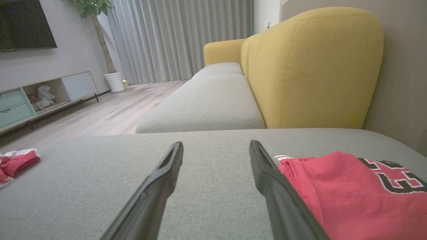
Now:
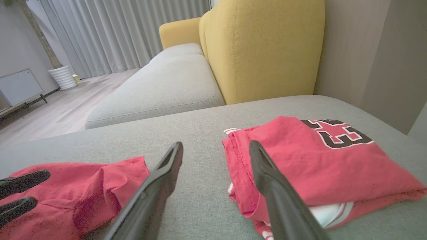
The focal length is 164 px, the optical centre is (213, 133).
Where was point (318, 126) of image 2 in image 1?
[375, 166]
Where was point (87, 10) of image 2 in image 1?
[144, 26]
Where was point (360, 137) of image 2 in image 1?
[421, 185]
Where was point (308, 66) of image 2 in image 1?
[360, 99]
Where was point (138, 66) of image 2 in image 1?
[180, 78]
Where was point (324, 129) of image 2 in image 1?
[382, 170]
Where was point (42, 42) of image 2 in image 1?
[103, 50]
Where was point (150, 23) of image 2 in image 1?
[196, 40]
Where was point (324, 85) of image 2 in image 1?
[375, 119]
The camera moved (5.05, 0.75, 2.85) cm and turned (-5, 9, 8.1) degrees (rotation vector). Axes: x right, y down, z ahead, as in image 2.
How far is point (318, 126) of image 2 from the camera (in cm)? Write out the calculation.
In image 1: (375, 166)
Lens distortion: too large to triangulate
Estimated depth ≈ 26.1 cm
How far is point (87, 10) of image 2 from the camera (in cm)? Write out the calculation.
In image 1: (144, 26)
Lens distortion: too large to triangulate
Estimated depth ≈ 294.2 cm
